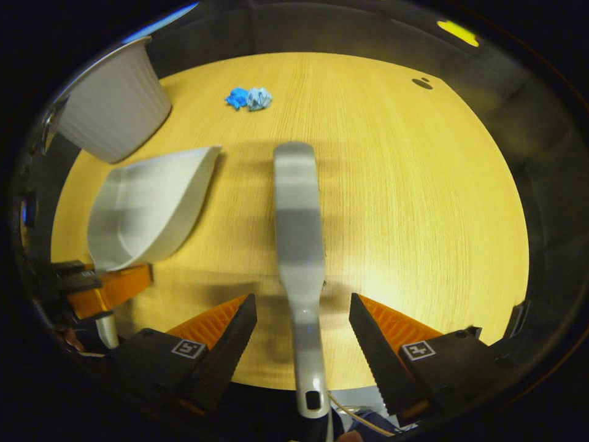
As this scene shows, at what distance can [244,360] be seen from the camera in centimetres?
15.9

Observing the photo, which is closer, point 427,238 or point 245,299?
point 245,299

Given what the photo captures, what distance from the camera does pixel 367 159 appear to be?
213 mm

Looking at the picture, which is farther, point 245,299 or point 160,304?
point 160,304

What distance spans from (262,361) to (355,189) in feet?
0.781

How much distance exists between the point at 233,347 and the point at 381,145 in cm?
27.5

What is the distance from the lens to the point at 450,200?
0.626 feet

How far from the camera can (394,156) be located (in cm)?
21.3

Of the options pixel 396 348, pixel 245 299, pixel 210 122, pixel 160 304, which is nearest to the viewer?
pixel 396 348

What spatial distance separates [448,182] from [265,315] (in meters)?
0.289

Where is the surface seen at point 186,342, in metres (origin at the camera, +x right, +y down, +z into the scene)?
(-0.053, 0.066, 0.067)

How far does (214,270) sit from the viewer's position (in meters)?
0.190

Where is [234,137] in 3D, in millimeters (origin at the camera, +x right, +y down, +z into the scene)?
(-83, -130, 238)

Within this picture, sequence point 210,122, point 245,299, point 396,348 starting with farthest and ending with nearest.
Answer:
point 210,122
point 245,299
point 396,348

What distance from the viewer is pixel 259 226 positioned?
20.0 cm

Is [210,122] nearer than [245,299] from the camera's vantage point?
No

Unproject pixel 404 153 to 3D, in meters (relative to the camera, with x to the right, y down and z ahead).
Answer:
(0.143, -0.102, 0.213)

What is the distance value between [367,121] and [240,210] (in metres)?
0.222

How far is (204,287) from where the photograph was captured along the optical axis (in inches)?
7.30

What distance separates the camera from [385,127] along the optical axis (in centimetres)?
22.8

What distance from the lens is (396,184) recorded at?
0.201 metres

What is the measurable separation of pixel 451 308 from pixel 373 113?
32.0 cm

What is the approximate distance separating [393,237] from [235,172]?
19.7cm
